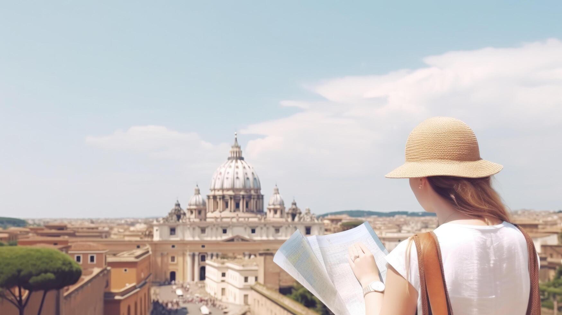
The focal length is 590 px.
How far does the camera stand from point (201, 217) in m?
61.3

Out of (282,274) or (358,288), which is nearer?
(358,288)

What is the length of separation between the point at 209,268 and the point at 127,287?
1891 cm

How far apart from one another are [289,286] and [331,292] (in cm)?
2450

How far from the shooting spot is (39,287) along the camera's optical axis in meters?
14.9

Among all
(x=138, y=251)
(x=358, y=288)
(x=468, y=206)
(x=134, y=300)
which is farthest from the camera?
(x=138, y=251)

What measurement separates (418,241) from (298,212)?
6291cm

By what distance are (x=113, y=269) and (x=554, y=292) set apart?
17.6m

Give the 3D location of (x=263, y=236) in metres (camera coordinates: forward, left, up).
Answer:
(57.78, 1.77, -7.74)

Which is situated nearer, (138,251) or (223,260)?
(138,251)

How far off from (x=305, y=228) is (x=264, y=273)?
34.1 meters

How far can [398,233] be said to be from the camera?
55.9 meters

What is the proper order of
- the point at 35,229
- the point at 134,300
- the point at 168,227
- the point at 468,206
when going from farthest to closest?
the point at 168,227, the point at 35,229, the point at 134,300, the point at 468,206

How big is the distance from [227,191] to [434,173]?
6149cm

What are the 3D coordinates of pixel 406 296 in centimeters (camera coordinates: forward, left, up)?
(163, -35, -39)

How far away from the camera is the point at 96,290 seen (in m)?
20.7

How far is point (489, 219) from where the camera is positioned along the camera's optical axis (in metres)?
1.73

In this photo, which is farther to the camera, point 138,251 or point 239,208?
point 239,208

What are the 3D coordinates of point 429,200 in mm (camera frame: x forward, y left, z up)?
(1853, -467, -136)

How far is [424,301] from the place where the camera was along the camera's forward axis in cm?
160

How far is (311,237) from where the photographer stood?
2.39 metres

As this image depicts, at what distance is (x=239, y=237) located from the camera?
55.6 metres

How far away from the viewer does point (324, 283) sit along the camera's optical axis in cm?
224
